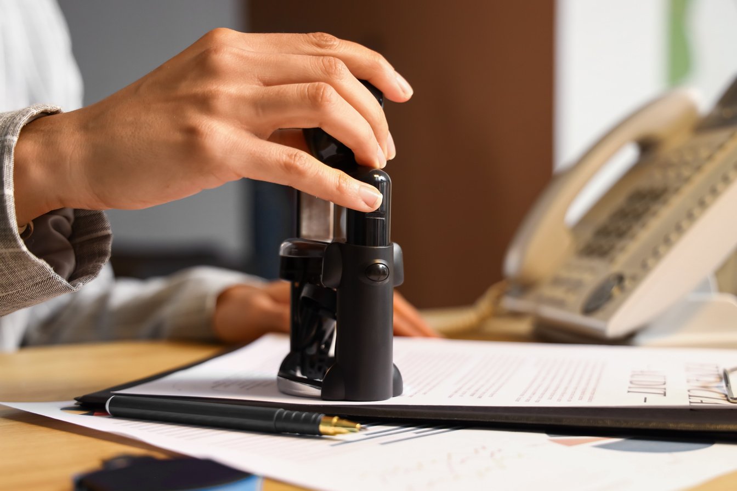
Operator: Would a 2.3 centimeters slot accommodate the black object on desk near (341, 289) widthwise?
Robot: No.
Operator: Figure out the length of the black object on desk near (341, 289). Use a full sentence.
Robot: A ruler laid along the black object on desk near (341, 289) would read about 13.7 centimeters.
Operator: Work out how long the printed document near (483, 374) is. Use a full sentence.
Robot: Tip to tip, the printed document near (483, 374) measures about 29.6 centimeters.
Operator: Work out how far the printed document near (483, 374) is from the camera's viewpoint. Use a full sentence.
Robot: Looking through the camera, the printed document near (483, 374) is about 51.4 centimeters away.
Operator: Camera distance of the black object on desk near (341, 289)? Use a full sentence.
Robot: The camera is separated from the black object on desk near (341, 289) by 44.8 centimeters.
